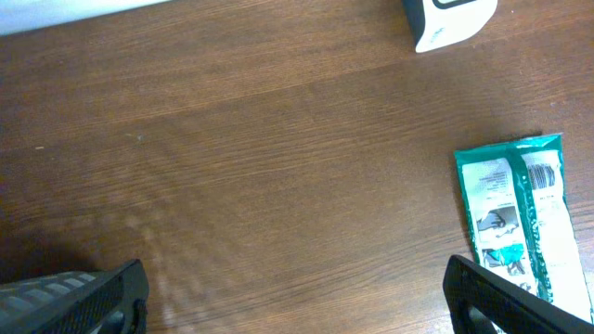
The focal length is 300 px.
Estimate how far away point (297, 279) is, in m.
0.38
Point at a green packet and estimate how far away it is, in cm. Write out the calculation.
Position in the image: (510, 172)
Endpoints: (473, 245), (571, 227)
Span in pixels = sqrt((571 - 473)**2 + (245 - 227)**2) = 100 px
True span ~ 13.1 cm
Depth = focal length * true span / span in pixels = 300 * 13.1 / 100 = 39.3 cm
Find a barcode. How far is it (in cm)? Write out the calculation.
Position in the image: (541, 173)
Endpoints: (540, 165), (544, 187)
Span in pixels = sqrt((544 - 540)**2 + (187 - 165)**2) = 22 px
True span ~ 3.0 cm
Depth = focal length * true span / span in pixels = 300 * 3.0 / 22 = 40.9 cm
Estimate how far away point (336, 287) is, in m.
0.38
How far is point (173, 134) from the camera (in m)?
0.39
